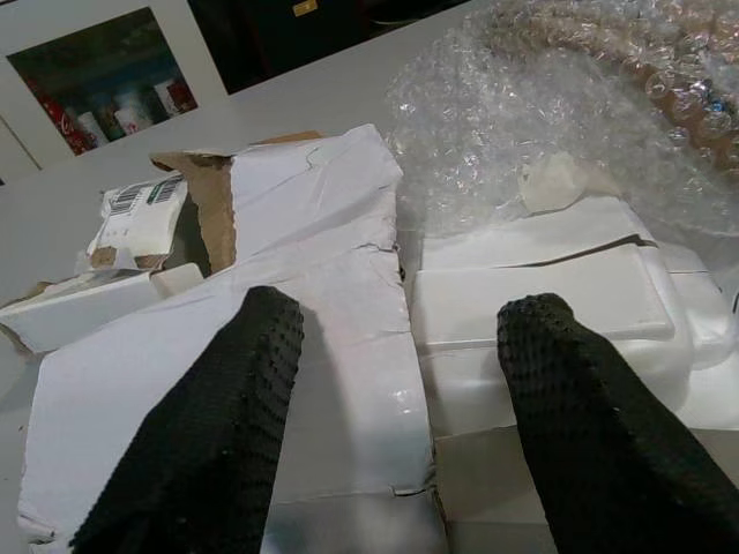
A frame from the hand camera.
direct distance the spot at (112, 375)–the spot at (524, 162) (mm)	122
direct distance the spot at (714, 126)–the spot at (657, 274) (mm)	39
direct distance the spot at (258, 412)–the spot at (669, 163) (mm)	116
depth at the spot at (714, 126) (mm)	112
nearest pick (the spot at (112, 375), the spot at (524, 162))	spot at (112, 375)
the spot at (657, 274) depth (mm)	108
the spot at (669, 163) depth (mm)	118
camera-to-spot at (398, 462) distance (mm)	85
